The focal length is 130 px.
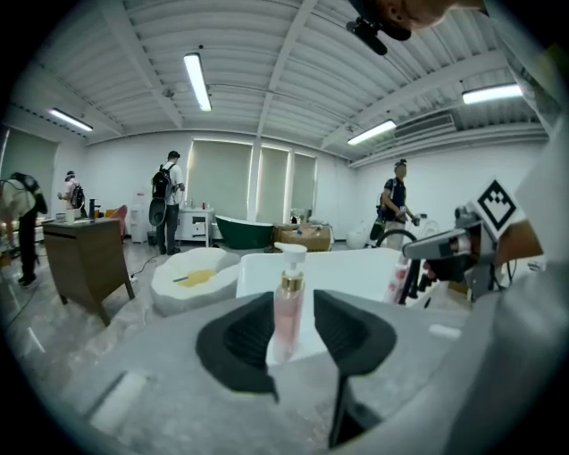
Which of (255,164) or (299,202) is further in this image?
(299,202)

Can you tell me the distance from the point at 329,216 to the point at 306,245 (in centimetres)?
188.5

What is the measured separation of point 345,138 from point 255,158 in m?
2.201

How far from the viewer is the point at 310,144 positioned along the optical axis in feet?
9.826

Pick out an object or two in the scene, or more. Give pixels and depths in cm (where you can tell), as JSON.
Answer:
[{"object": "white basin", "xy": [190, 280], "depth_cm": 104.9}, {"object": "bottle", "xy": [289, 301]}]

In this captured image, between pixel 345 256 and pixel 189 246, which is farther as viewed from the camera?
pixel 189 246

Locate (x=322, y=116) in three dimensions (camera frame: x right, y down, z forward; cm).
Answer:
(71.0, -215.1, 209.2)

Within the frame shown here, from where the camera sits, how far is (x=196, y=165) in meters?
2.594

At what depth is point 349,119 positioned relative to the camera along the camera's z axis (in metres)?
1.980

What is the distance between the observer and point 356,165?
3377 mm

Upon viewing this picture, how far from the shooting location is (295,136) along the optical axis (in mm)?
2858

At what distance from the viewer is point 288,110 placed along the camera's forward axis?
79.50 inches

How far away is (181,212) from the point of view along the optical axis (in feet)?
7.322

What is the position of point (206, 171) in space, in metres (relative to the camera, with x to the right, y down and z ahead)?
(-1.770, -1.261, 2.692)

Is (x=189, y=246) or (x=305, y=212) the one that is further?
(x=305, y=212)

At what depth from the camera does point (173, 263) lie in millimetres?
1137

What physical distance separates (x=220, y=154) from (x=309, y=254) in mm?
3068

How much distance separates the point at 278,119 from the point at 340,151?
1930mm
